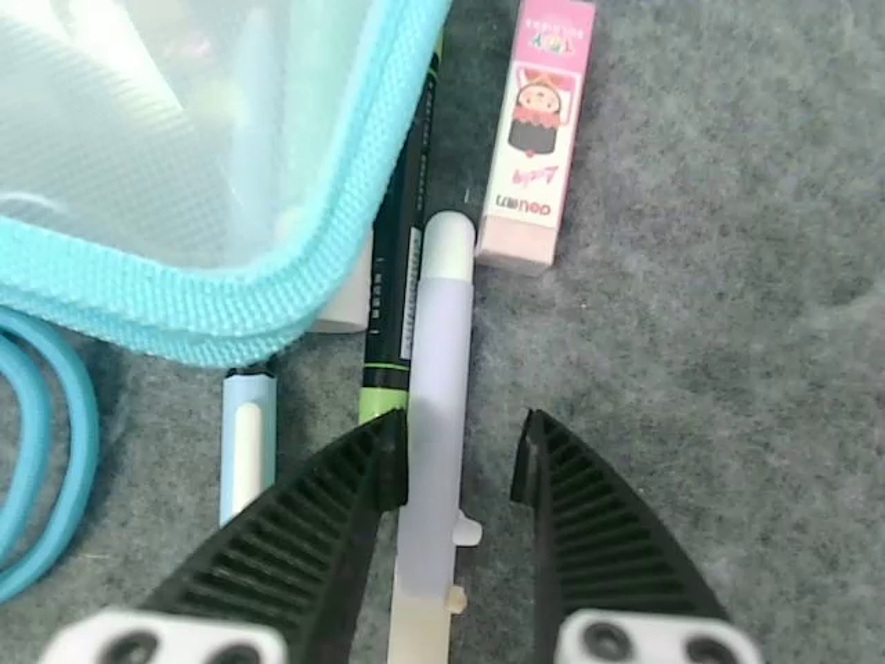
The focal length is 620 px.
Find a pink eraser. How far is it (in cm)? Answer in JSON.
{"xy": [538, 132], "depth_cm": 13.0}
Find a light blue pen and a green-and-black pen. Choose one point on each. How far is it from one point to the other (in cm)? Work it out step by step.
Light blue pen: pixel (245, 448), depth ≈ 12.1 cm
Green-and-black pen: pixel (394, 296), depth ≈ 12.9 cm
Gap in the image plane ≈ 4.1 cm
Depth gap = 12.9 - 12.1 = 0.8 cm
Distance = sqrt(gap in the image plane^2 + depth gap^2) = sqrt(4.1^2 + 0.8^2) = 4.2 cm
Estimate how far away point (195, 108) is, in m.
0.135
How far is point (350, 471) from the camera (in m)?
0.109
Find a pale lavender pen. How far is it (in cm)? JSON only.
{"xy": [443, 347], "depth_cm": 12.7}
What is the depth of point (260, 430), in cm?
12.3
